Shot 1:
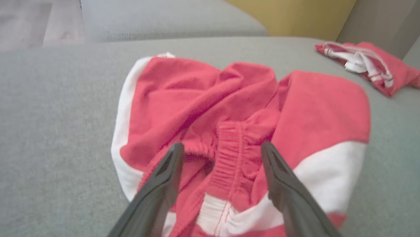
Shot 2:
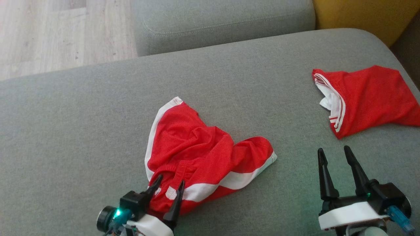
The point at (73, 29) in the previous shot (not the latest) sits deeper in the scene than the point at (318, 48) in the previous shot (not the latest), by 0.892 metres.
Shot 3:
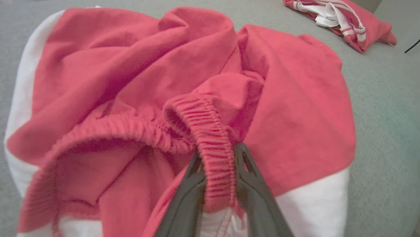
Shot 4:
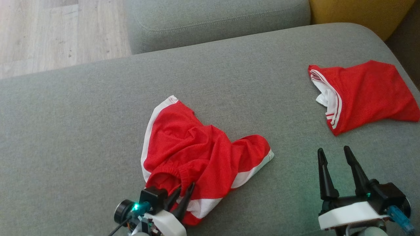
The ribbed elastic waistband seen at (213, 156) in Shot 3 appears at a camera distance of 0.085 metres.
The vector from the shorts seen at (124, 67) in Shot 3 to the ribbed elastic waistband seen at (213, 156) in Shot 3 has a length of 0.077 metres.
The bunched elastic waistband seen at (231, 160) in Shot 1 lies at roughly 0.124 metres from the camera.
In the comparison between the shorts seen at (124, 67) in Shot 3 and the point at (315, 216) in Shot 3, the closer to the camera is the point at (315, 216) in Shot 3.
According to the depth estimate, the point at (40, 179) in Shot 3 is 0.085 metres from the camera.
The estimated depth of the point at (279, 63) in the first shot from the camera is 0.332 metres.
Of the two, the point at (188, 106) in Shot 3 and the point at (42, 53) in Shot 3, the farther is the point at (42, 53) in Shot 3.
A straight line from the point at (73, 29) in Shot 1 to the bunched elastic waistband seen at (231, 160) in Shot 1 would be 1.597 metres long.
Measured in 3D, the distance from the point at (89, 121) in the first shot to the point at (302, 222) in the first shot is 0.188 metres.
